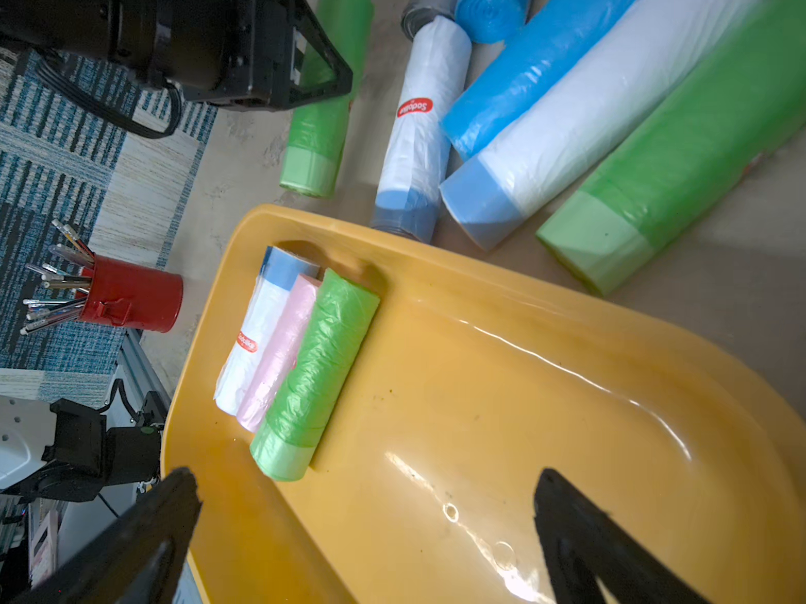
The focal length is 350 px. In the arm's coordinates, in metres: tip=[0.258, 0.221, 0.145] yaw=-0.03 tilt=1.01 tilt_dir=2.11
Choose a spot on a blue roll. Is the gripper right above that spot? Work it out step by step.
Blue roll: pixel (582, 10)
Spot straight below the gripper: (520, 457)
Gap right in the picture ≈ 0.073 m
Gap up in the picture ≈ 0.206 m
Picture right, in the arm's axes = (cos(yaw), sin(yaw)) = (cos(-0.03), sin(-0.03)) = (1.000, -0.030)
Picture up, in the arm's axes = (-sin(yaw), cos(yaw)) = (0.030, 1.000)
Move = gap right * picture right + gap up * picture up = 0.073 * (1.000, -0.030) + 0.206 * (0.030, 1.000) = (0.079, 0.204) m
Goal = tip + move = (0.258, 0.221) + (0.079, 0.204) = (0.337, 0.425) m
Distance to move = sqrt(0.079^2 + 0.204^2) = 0.219 m
Lined up (within 0.02 m)? 0.219 >= 0.02, so no
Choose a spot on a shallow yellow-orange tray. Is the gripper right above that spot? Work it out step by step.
Shallow yellow-orange tray: pixel (506, 377)
Spot straight below the gripper: (520, 457)
Gap right in the picture ≈ -0.002 m
Gap up in the picture ≈ 0.039 m
Picture right, in the arm's axes = (cos(yaw), sin(yaw)) = (cos(-0.03), sin(-0.03)) = (1.000, -0.030)
Picture up, in the arm's axes = (-sin(yaw), cos(yaw)) = (0.030, 1.000)
Move = gap right * picture right + gap up * picture up = -0.002 * (1.000, -0.030) + 0.039 * (0.030, 1.000) = (-0.001, 0.039) m
Goal = tip + move = (0.258, 0.221) + (-0.001, 0.039) = (0.257, 0.260) m
Distance to move = sqrt((-0.001)^2 + 0.039^2) = 0.039 m
Lined up (within 0.02 m)? 0.039 >= 0.02, so no
